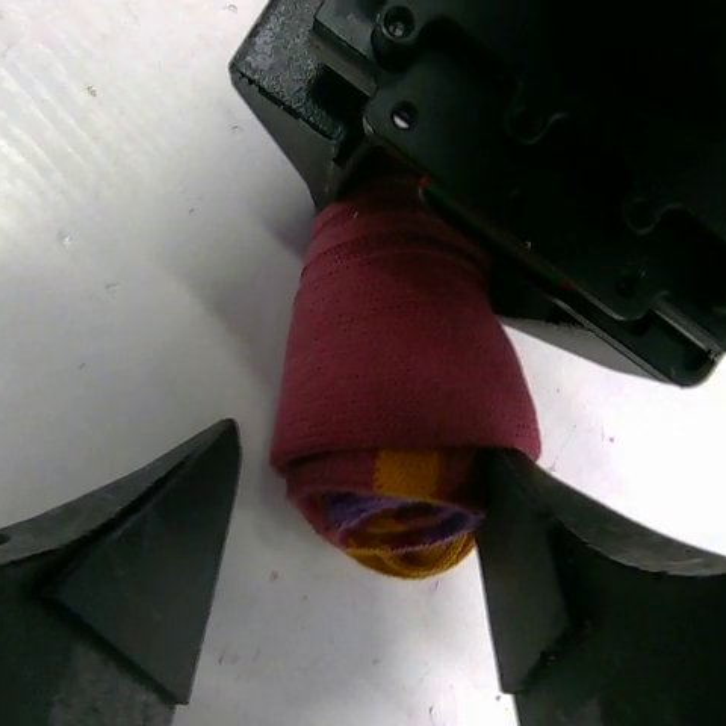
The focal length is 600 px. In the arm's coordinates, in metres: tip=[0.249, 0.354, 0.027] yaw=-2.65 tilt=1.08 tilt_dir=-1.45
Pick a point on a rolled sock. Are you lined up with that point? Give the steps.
Rolled sock: at (397, 348)
Going straight down, the gripper lands at: (349, 433)
Error right in the picture: about -0.004 m
Error up in the picture: about 0.018 m
Picture right, in the arm's axes = (cos(yaw), sin(yaw)) = (cos(-2.65), sin(-2.65)) = (-0.882, -0.472)
Picture up, in the arm's axes = (-sin(yaw), cos(yaw)) = (0.472, -0.882)
Move = error right * picture right + error up * picture up = -0.004 * (-0.882, -0.472) + 0.018 * (0.472, -0.882) = (0.012, -0.014) m
New position = tip + move = (0.249, 0.354) + (0.012, -0.014) = (0.261, 0.340) m
Length of the move = sqrt(0.012^2 + (-0.014)^2) = 0.018 m
Lined up (within 0.02 m)? 0.018 < 0.02, so yes
